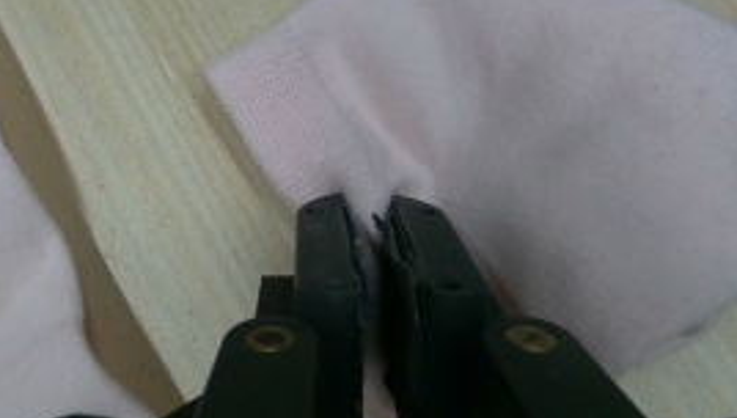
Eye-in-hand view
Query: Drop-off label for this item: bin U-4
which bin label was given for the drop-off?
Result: The drop-off is bin U-4.
Query: What's the depth of point [633, 39] in this frame, in centimeters?
Result: 10.9 cm.
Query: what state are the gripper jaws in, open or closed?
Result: They're nearly closed, pinching something between them.
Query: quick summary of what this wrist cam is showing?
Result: A black two-finger gripper is pinching a pale pink piece of fabric near its ribbed edge on a light wood-grain surface, with more pale fabric at the left edge.
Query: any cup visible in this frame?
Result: No, no cup in view.
Query: Which is at less depth: the point near [611, 155] or point [345, 345]?
Result: Point [345, 345].
Query: For this image, determine the depth of point [89, 53]. [centimeters]
Result: 11.4 cm.
